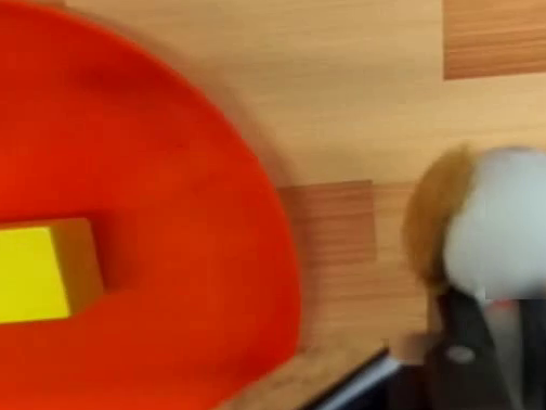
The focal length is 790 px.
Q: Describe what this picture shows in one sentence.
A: A yellow block sits on a round red-orange plate on a wooden surface, with a blurry white and brown object and parts of a black gripper at the right and bottom.
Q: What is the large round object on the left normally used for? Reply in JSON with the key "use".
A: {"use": "holding or serving food"}
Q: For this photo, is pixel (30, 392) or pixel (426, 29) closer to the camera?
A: pixel (426, 29)
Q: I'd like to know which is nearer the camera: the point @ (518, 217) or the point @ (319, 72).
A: the point @ (518, 217)
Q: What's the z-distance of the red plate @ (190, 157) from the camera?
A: 25.5 centimetres
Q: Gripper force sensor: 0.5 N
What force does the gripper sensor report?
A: The gripper sensor reports 0.5 N.
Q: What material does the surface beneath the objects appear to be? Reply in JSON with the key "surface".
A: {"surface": "wood"}
